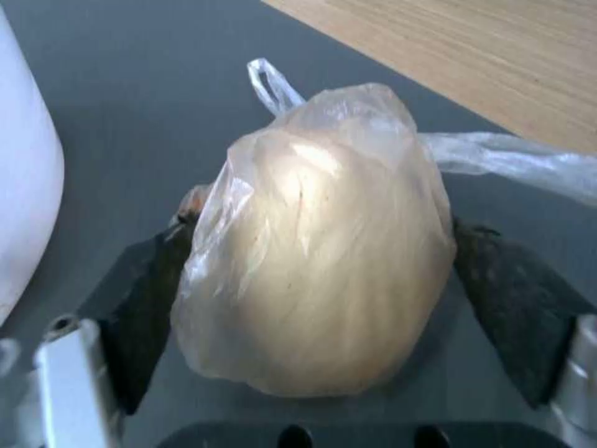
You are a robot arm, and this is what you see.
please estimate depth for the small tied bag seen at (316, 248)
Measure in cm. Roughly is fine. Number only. 8
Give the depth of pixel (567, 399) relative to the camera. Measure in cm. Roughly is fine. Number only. 7
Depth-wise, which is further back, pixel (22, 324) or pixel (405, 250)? pixel (22, 324)
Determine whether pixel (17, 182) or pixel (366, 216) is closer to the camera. pixel (366, 216)
